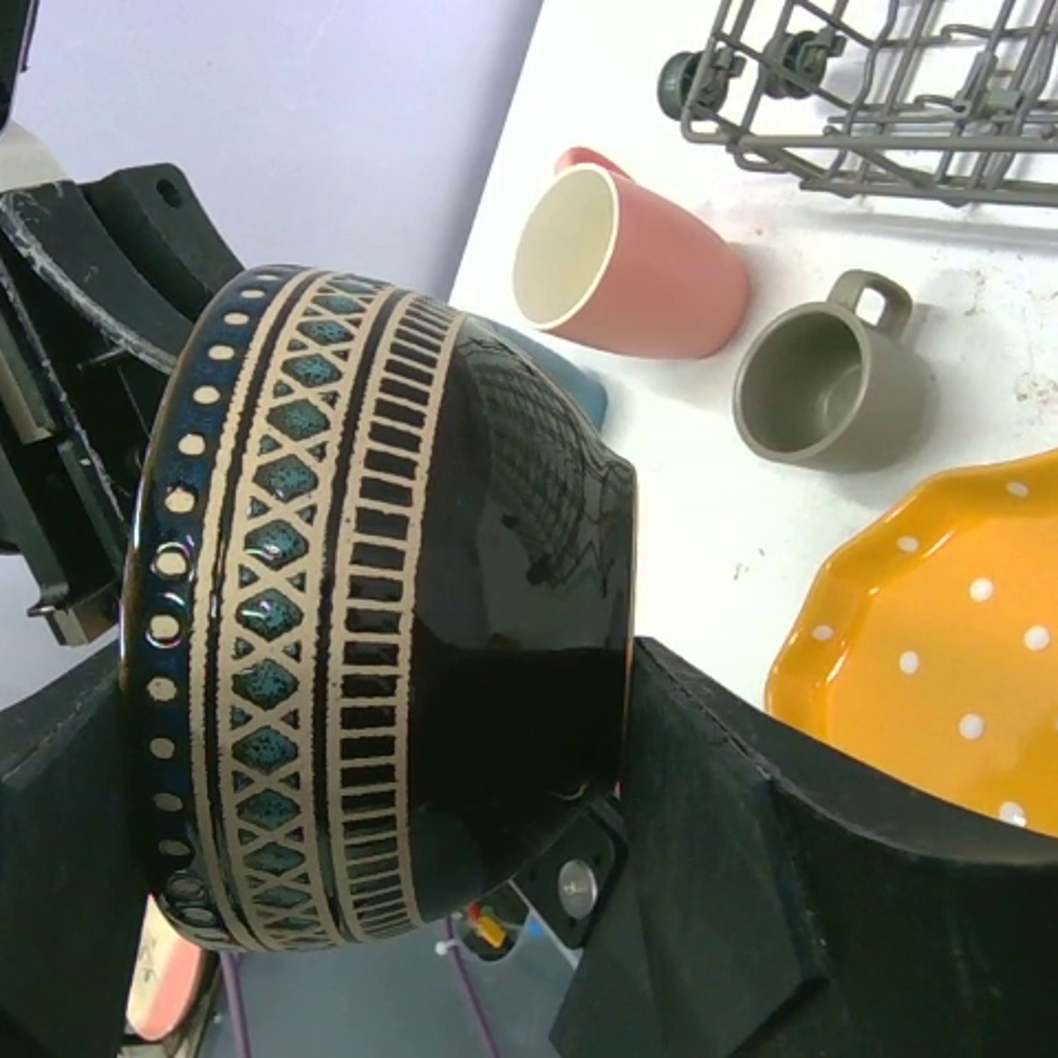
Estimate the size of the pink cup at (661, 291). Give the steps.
Physical size ≈ 12.1 cm
Opposite edges: (527, 219), (735, 331)
Apparent size = √((735 - 527)² + (331 - 219)²) = 236 px
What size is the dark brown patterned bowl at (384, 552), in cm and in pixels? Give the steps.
Physical size ≈ 8.9 cm
Opposite edges: (363, 940), (390, 288)
Apparent size = √((390 - 363)² + (940 - 288)²) = 653 px
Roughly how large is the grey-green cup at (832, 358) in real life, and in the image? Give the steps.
Physical size ≈ 7.2 cm
Opposite edges: (832, 292), (832, 470)
Apparent size = 470 - 292 = 178 px
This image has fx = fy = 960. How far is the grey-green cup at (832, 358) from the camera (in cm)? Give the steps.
Distance from the camera = focal length × physical size / apparent size = 960 × 7.2 / 178 = 38.8 cm
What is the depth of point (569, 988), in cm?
51.6
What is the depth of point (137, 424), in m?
0.212
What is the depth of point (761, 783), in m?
0.085
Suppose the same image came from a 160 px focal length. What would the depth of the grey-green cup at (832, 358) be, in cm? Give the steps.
Distance from the camera = focal length × physical size / apparent size = 160 × 7.2 / 178 = 6.5 cm
